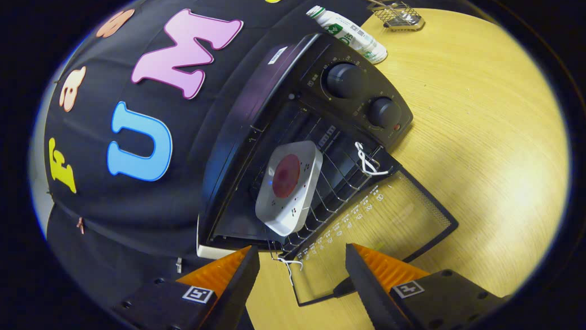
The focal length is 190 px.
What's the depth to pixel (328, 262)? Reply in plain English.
0.26 metres, roughly.
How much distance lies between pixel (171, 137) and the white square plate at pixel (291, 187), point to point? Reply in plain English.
They're about 0.56 metres apart.
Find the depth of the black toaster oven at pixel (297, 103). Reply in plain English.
Estimated at 0.15 metres.
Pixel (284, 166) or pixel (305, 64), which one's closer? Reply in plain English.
Pixel (305, 64) is the nearer one.
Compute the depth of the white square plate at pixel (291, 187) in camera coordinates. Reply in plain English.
It's roughly 0.26 metres from the lens.
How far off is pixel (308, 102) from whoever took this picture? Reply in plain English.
Looks like 0.15 metres.
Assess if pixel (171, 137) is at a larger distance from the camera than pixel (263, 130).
yep
